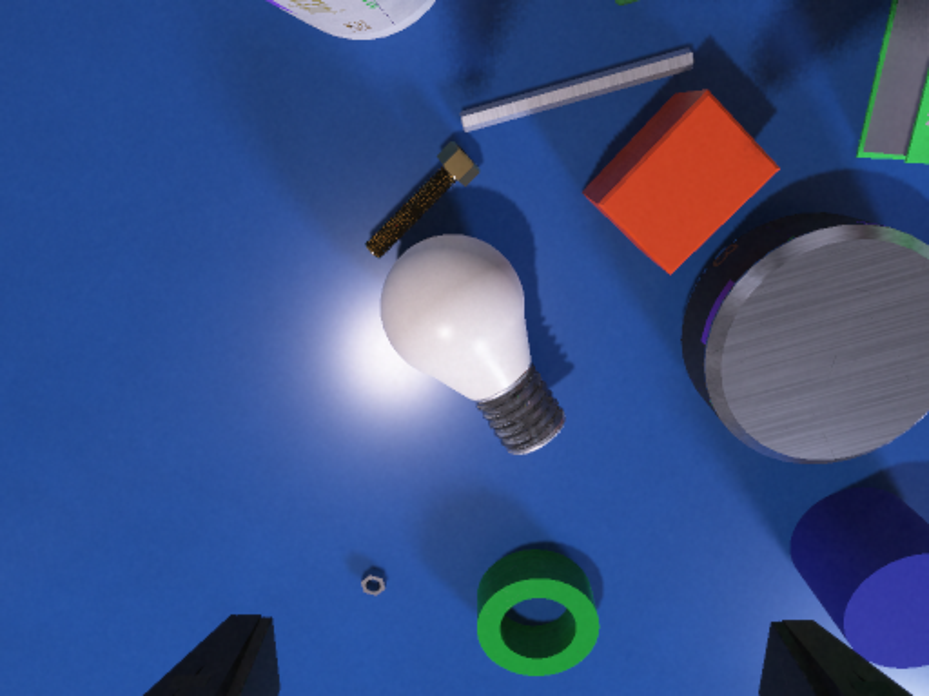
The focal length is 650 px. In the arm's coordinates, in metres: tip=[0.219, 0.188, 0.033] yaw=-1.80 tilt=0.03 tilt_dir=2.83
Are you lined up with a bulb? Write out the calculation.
Bulb: at (470, 334)
Spot straight below the gripper: (494, 349)
Error right in the image ≈ -0.008 m
Error up in the image ≈ 0.006 m
Image right, in the arm's axes = (cos(yaw), sin(yaw)) = (cos(-1.80), sin(-1.80)) = (-0.227, -0.974)
Image up, in the arm's axes = (-sin(yaw), cos(yaw)) = (0.974, -0.227)
Move = error right × image right + error up × image up = -0.008 × (-0.227, -0.974) + 0.006 × (0.974, -0.227) = (0.008, 0.006) m
Target = tip + move = (0.219, 0.188) + (0.008, 0.006) = (0.227, 0.194) m
Distance to move = √(0.008² + 0.006²) = 0.010 m
Lined up (within 0.02 m)? 0.010 < 0.02, so yes
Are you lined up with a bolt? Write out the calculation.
Bolt: at (425, 198)
Spot straight below the gripper: (494, 349)
Error right in the image ≈ -0.023 m
Error up in the image ≈ 0.043 m
Image right, in the arm's axes = (cos(yaw), sin(yaw)) = (cos(-1.80), sin(-1.80)) = (-0.227, -0.974)
Image up, in the arm's axes = (-sin(yaw), cos(yaw)) = (0.974, -0.227)
Move = error right × image right + error up × image up = -0.023 × (-0.227, -0.974) + 0.043 × (0.974, -0.227) = (0.047, 0.013) m
Target = tip + move = (0.219, 0.188) + (0.047, 0.013) = (0.266, 0.201) m
Distance to move = √(0.047² + 0.013²) = 0.049 m
Lined up (within 0.02 m)? 0.049 ≥ 0.02, so no
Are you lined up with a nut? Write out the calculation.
Nut: at (374, 588)
Spot straight below the gripper: (494, 349)
Error right in the image ≈ -0.051 m
Error up in the image ≈ -0.127 m
Image right, in the arm's axes = (cos(yaw), sin(yaw)) = (cos(-1.80), sin(-1.80)) = (-0.227, -0.974)
Image up, in the arm's axes = (-sin(yaw), cos(yaw)) = (0.974, -0.227)
Move = error right × image right + error up × image up = -0.051 × (-0.227, -0.974) + (-0.127) × (0.974, -0.227) = (-0.112, 0.079) m
Target = tip + move = (0.219, 0.188) + (-0.112, 0.079) = (0.107, 0.267) m
Distance to move = √((-0.112)² + 0.079²) = 0.137 m
Lined up (within 0.02 m)? 0.137 ≥ 0.02, so no
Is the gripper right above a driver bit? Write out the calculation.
Driver bit: at (577, 89)
Spot straight below the gripper: (494, 349)
Error right in the image ≈ 0.027 m
Error up in the image ≈ 0.077 m
Image right, in the arm's axes = (cos(yaw), sin(yaw)) = (cos(-1.80), sin(-1.80)) = (-0.227, -0.974)
Image up, in the arm's axes = (-sin(yaw), cos(yaw)) = (0.974, -0.227)
Move = error right × image right + error up × image up = 0.027 × (-0.227, -0.974) + 0.077 × (0.974, -0.227) = (0.069, -0.044) m
Target = tip + move = (0.219, 0.188) + (0.069, -0.044) = (0.288, 0.144) m
Distance to move = √(0.069² + (-0.044)²) = 0.082 m
Lined up (within 0.02 m)? 0.082 ≥ 0.02, so no
